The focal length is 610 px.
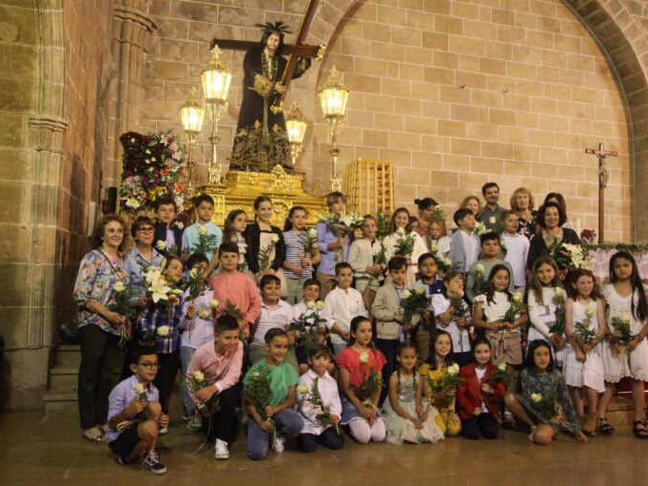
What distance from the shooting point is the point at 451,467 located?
14.5 ft

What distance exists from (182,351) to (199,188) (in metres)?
3.37

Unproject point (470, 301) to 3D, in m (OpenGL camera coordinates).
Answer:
(1.45, -0.58, -6.07)

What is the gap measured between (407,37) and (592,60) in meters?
4.28

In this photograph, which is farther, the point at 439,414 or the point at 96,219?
the point at 96,219

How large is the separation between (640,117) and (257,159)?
8.86m

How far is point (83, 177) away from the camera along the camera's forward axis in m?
7.25

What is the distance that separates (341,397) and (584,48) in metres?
10.9

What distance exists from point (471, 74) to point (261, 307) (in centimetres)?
852

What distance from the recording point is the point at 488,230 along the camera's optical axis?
7194 millimetres

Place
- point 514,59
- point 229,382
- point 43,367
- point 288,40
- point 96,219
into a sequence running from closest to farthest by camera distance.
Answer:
1. point 229,382
2. point 43,367
3. point 96,219
4. point 288,40
5. point 514,59

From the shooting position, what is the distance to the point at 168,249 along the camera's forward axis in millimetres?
6046

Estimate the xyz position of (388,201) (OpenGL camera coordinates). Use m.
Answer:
(1.04, 0.67, -9.88)

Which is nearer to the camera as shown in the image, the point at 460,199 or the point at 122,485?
the point at 122,485

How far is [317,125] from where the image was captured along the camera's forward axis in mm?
10986

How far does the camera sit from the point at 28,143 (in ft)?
18.7

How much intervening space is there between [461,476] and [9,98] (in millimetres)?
5073

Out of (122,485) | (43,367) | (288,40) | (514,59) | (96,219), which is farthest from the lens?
(514,59)

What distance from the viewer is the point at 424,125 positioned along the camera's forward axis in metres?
11.8

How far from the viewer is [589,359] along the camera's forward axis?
5581 mm

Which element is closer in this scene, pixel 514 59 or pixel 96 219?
pixel 96 219

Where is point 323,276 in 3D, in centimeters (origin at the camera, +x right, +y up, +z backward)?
(-1, -37, -679)

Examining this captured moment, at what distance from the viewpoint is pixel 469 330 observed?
19.1ft
